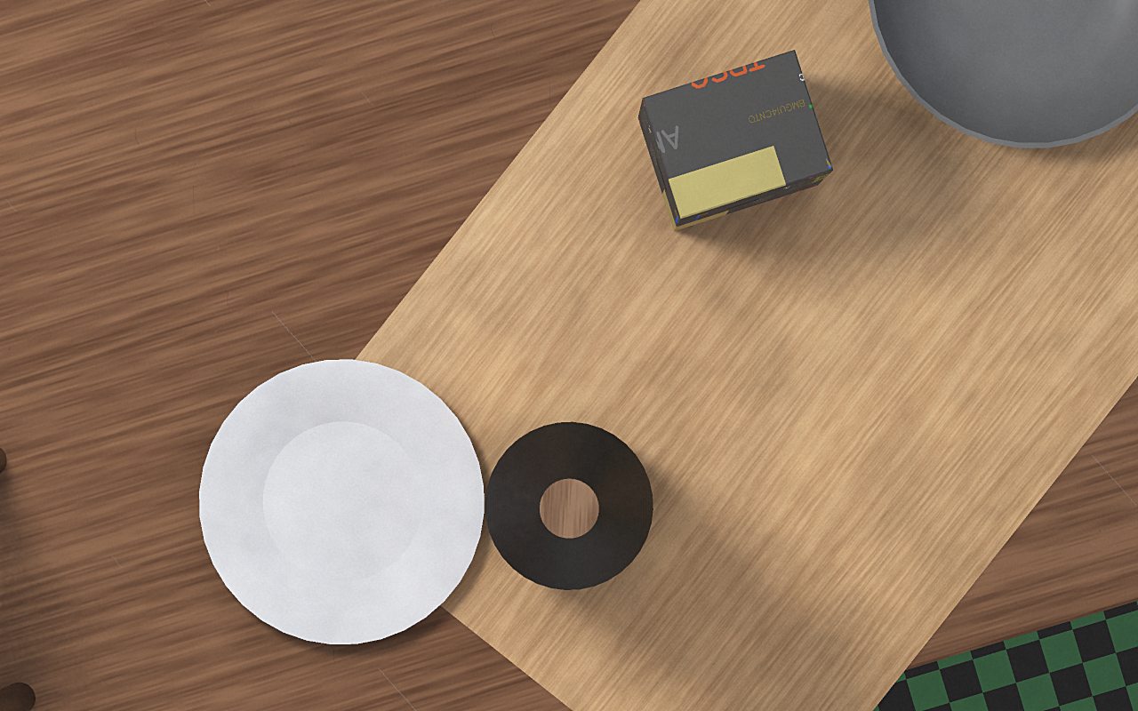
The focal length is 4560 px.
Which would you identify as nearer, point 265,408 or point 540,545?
point 540,545

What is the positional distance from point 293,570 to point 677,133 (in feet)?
1.18

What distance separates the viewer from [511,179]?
103.08 inches

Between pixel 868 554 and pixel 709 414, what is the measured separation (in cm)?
12.1

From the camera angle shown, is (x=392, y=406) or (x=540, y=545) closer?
(x=540, y=545)

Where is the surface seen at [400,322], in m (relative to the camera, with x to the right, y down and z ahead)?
(-0.097, -0.019, 2.617)

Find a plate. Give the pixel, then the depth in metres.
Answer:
(341, 501), 2.611 metres

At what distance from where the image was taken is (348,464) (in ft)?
8.57

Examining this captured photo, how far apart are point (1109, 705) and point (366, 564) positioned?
1.08 m

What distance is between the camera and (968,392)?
261.7 cm

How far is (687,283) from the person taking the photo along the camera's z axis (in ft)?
8.59

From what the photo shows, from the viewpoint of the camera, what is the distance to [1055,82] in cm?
261.2

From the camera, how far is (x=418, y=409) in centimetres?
260.3

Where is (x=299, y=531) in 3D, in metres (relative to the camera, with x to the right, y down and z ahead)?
(-0.154, 0.101, 2.611)

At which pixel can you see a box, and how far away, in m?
(734, 139), 2.458 m

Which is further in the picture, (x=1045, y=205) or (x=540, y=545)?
(x=1045, y=205)

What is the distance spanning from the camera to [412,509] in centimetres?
261.1

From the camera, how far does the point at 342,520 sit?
102.80 inches

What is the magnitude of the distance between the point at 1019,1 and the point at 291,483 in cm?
50.1
